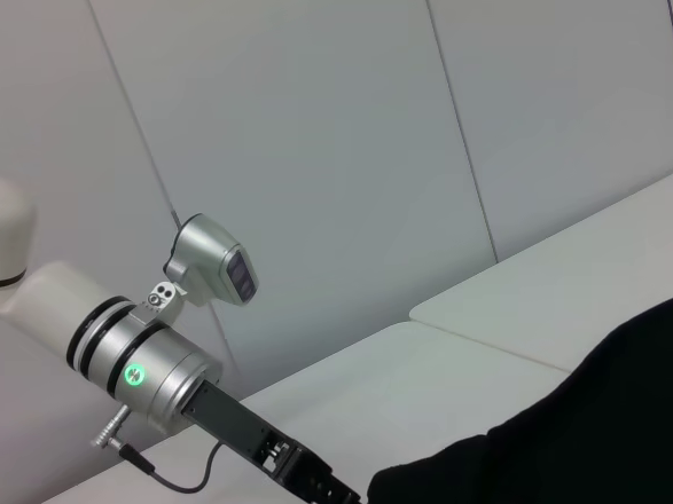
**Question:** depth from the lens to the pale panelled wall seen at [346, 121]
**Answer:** 85.3 centimetres from the camera.

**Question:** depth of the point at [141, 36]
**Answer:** 74.9 centimetres from the camera.

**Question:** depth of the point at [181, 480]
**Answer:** 65.2 centimetres from the camera.

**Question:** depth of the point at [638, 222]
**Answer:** 92.2 centimetres from the camera.

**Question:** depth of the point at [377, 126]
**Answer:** 87.0 centimetres from the camera.

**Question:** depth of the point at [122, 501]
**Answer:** 65.2 centimetres from the camera.

